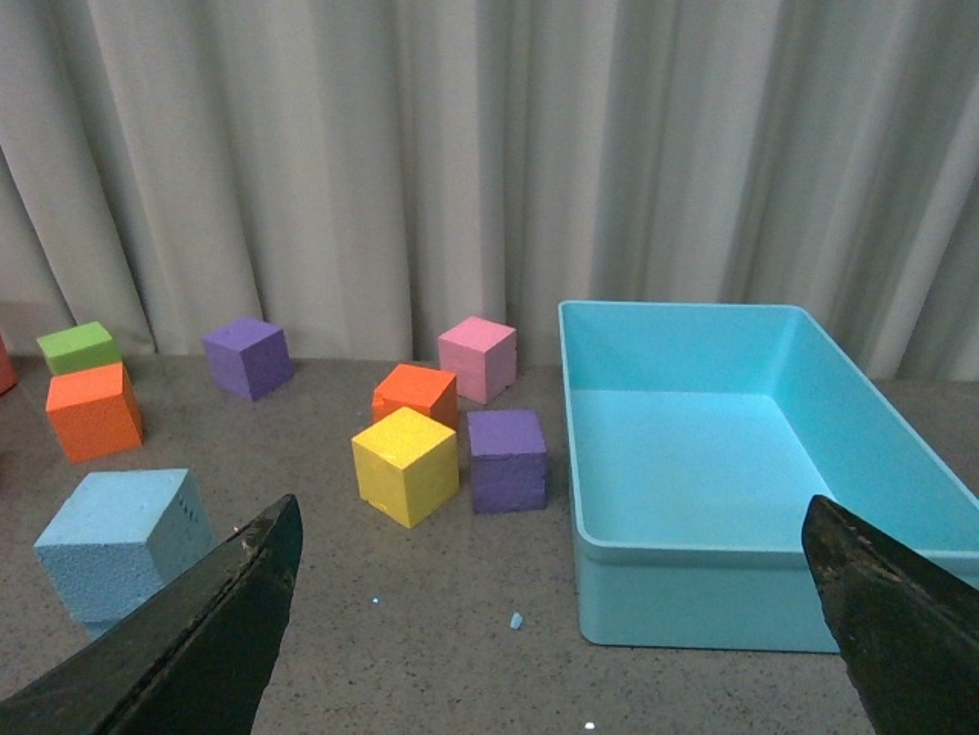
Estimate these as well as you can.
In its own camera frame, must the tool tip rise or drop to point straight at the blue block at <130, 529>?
down
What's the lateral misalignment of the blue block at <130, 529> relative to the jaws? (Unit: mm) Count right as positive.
-198
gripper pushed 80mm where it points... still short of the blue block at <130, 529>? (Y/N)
Y.
